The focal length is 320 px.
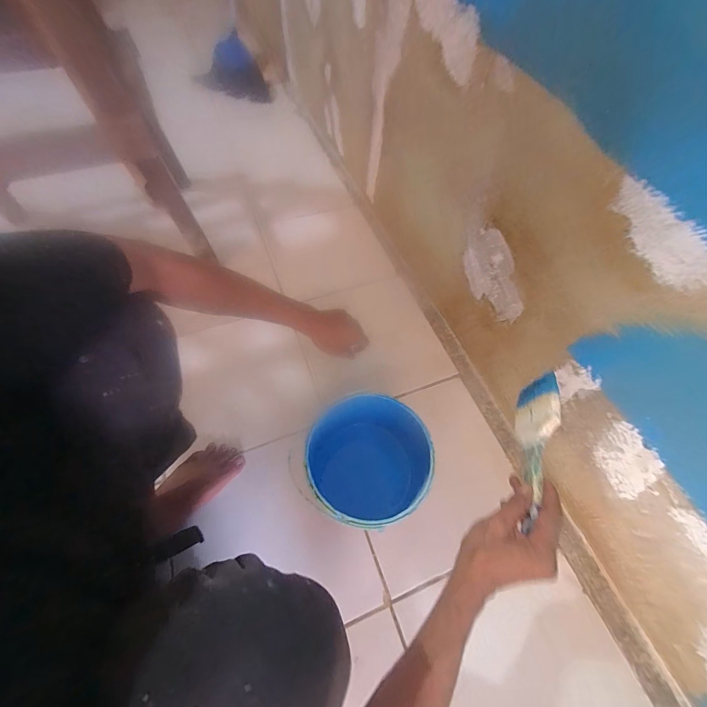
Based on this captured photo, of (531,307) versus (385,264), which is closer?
(531,307)

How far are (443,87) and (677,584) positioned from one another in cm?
83.5

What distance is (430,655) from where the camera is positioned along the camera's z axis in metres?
0.304

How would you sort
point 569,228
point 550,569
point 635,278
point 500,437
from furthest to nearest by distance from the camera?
point 500,437 → point 569,228 → point 635,278 → point 550,569

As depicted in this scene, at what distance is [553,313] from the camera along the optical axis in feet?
1.601

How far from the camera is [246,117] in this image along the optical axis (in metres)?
1.177

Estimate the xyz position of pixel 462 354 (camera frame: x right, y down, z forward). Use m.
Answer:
(0.256, 0.003, 0.749)

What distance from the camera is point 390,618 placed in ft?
1.630

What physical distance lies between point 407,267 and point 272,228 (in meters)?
0.414

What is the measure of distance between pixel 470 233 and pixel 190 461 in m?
0.681

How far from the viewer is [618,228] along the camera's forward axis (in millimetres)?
366

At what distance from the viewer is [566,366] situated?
0.490 metres

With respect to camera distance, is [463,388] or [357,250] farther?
[357,250]

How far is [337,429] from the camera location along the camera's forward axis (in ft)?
1.687

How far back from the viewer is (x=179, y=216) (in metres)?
0.687

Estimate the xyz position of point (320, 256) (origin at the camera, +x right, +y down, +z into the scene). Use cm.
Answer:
(-9.6, -27.8, 91.4)

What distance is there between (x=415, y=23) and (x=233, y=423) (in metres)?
0.815

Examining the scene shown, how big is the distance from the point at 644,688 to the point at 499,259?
685mm

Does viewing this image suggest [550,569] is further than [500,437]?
No

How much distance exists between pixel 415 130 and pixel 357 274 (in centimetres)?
35.1

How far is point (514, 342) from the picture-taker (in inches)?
23.29

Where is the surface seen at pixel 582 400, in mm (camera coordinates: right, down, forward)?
(347, 71, 482)

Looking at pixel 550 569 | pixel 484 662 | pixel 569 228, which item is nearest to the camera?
pixel 550 569
